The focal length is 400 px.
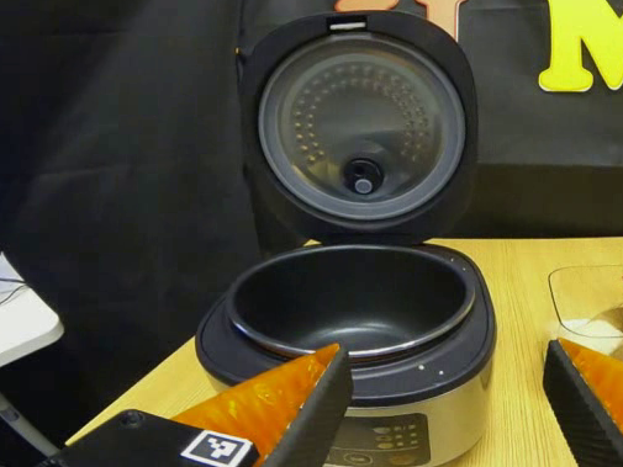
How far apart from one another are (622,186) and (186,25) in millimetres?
1066

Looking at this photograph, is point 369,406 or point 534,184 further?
point 534,184

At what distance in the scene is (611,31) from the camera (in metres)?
0.478

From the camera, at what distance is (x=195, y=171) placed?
92.4 cm

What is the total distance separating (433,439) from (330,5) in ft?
3.247

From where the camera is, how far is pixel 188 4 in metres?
0.795

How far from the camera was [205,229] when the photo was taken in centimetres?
96.6

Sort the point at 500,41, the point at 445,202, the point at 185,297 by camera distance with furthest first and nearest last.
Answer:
the point at 185,297 > the point at 500,41 > the point at 445,202

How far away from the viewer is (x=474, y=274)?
311 mm

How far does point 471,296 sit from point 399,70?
0.702ft

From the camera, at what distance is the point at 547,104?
610 millimetres

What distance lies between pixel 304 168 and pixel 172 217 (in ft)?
2.064

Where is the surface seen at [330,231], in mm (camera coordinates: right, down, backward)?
(18, -3, -394)

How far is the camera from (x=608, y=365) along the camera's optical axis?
97 millimetres

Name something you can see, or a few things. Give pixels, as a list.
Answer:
- rice cooker (349, 344)

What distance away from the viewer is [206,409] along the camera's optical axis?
0.107m

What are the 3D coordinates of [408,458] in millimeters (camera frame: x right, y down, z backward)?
(46, 165, -209)

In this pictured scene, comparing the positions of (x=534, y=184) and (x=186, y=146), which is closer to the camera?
(x=534, y=184)
